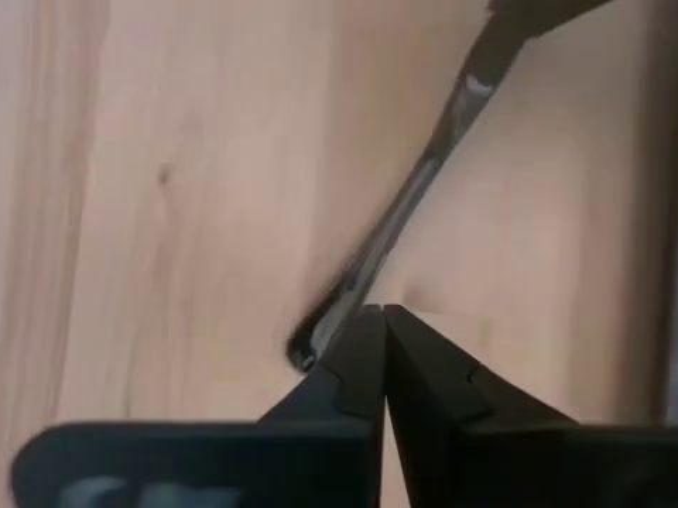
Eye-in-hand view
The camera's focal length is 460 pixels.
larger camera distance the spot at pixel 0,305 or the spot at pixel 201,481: the spot at pixel 0,305
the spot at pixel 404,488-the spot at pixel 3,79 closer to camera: the spot at pixel 3,79
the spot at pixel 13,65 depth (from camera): 17.0 centimetres
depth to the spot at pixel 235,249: 19.3 centimetres
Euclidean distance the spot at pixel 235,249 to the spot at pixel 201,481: 16.2 centimetres
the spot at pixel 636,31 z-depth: 24.3 centimetres
